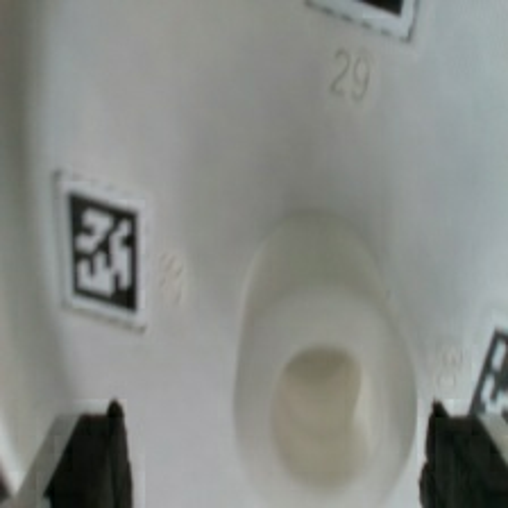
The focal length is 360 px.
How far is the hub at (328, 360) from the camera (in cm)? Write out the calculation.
Physical size: about 3.9 cm
Edge pixels: (239, 360), (409, 360)
Size in pixels = 409 - 239 = 170 px
Distance = focal length * physical size / size in pixels = 360 * 3.9 / 170 = 8.3 cm
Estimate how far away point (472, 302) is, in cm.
10.4
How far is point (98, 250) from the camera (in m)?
0.108
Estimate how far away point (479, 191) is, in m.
0.095
